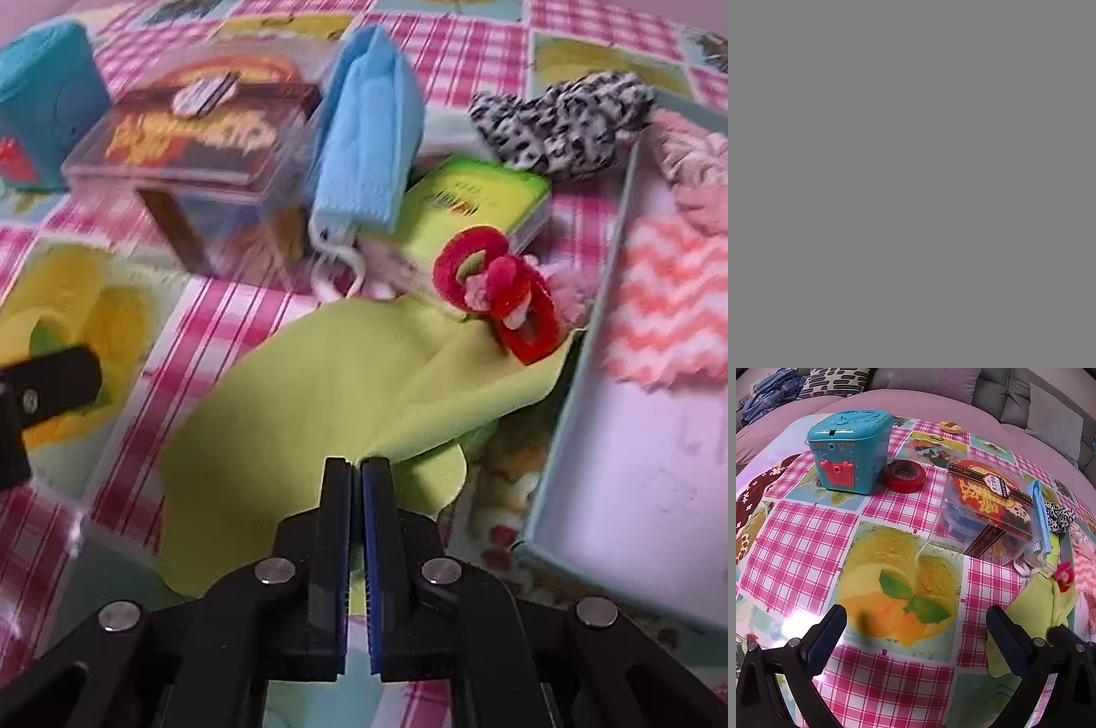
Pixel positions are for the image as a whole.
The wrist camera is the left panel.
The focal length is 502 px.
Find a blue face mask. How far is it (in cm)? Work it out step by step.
Pixel: (365, 133)
Edge pixels: (313, 133), (412, 164)
Apparent span = √((412 − 313)² + (164 − 133)²) = 104 px
Real span ≈ 3.6 cm
Depth = focal length × real span / apparent span = 502 × 3.6 / 104 = 17.4 cm
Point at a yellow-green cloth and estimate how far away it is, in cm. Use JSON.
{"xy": [333, 393], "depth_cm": 14.9}
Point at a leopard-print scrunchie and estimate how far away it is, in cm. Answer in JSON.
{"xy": [559, 118], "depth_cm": 17.9}
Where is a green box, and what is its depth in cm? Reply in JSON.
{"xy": [470, 206], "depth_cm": 16.7}
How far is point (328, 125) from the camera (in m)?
0.16
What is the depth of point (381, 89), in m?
0.17
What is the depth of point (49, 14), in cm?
59.9
